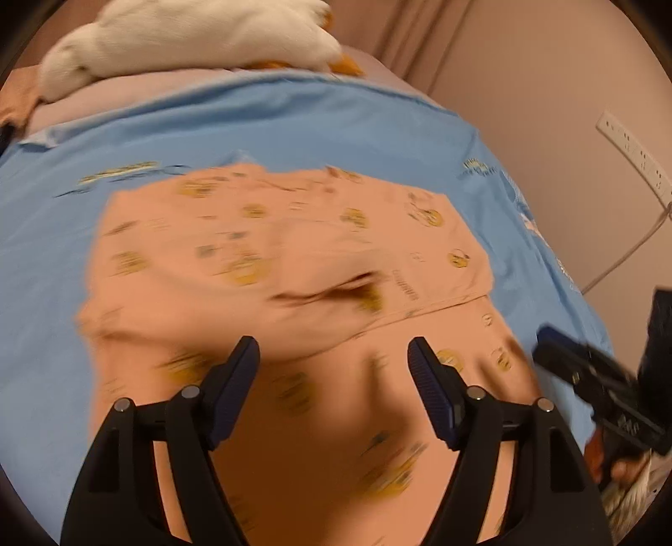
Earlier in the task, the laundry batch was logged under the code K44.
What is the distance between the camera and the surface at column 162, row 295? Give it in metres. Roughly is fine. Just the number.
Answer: 0.15
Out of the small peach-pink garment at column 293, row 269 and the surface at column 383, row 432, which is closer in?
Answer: surface at column 383, row 432
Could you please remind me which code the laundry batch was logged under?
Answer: K44
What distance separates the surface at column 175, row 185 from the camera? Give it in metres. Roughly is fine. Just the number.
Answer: 0.21
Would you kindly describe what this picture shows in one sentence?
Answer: A peach-coloured cloth with small yellow prints lies partly folded on a light blue sheet, with black gripper fingers in front, another black gripper at the right, and a fluffy cream item at the back.
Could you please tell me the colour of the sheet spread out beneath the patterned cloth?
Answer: Light blue
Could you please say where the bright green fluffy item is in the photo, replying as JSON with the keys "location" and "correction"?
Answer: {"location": "at the top of the photo, towards the left", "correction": "The fluffy item is cream or white, not bright green."}
